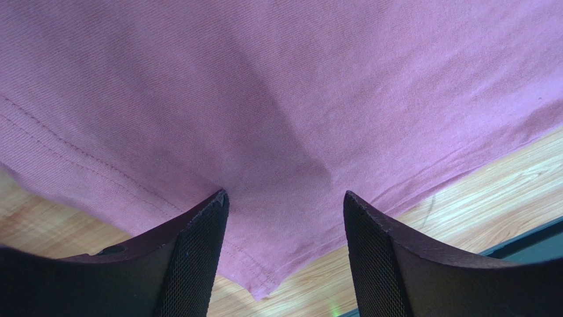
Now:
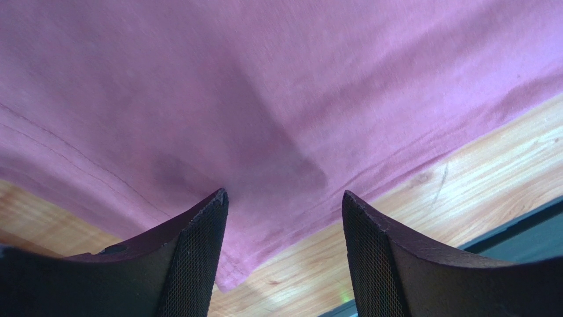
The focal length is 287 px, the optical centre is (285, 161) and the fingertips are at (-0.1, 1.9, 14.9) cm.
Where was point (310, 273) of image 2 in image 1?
[301, 290]
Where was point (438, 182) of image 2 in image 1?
[425, 210]
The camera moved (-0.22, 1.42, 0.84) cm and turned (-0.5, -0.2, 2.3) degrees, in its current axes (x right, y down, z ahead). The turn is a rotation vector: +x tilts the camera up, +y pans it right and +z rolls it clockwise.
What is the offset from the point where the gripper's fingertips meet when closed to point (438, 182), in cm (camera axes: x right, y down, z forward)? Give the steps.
In image 1: (425, 210)
Lens distortion: small
With the camera's turn undone = (425, 210) rotated by (0.5, 0.2, -2.3) degrees = (428, 202)
Parallax in y = 202 - 182 = 20 px
Pixels from centre = 202 - 161 = 41 px
Depth = (focal length * move down - pixels from centre * move ahead) / parallax = (287 * 1.42 - 41 * 0.84) / 20 = (407.54 - 34.44) / 20 = 373.1 / 20 = 18.7 cm
Right of the camera = (x - centre x) * depth / focal length = (438 - 285) * 18.7 / 287 = 10.0 cm
Down from the camera = (y - centre y) * depth / focal length = (182 - 161) * 18.7 / 287 = 1.4 cm
From the fingertips = (right, down, depth) - fingertips = (10.0, 1.4, 18.7) - (-0.1, 1.9, 14.9) = (10.1, -0.5, 3.8) cm
Between the fingers? no
